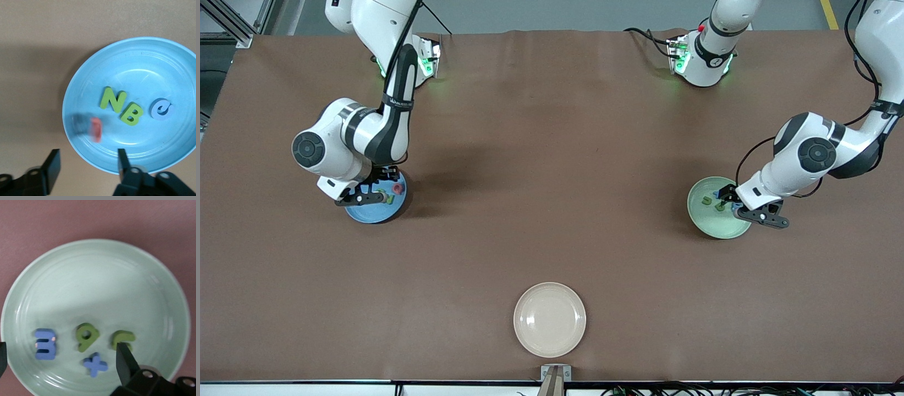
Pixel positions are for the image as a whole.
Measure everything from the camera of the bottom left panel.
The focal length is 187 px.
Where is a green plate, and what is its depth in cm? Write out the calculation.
Position in the image: (110, 276)
Edge pixels: (1, 317), (190, 317)
Size in the image = 190 - 1 = 189 px
Actual size ≈ 19.5 cm
Distance = focal length * actual size / size in the image = 187 * 19.5 / 189 = 19.3 cm
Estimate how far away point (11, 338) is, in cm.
21.0
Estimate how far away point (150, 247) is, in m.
0.20
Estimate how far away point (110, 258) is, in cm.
20.0
